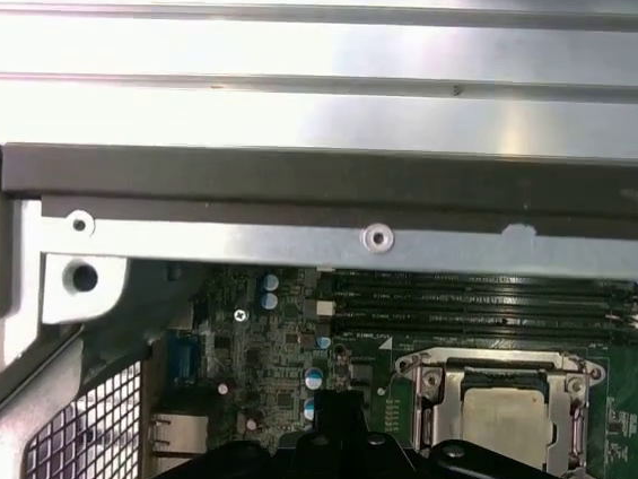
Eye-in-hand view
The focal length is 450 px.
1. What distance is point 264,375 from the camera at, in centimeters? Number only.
22.2
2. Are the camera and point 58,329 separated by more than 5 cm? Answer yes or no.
Yes
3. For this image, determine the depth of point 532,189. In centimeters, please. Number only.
7.3
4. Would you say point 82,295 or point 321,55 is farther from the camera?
point 321,55
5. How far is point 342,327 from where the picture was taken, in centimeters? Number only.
22.0
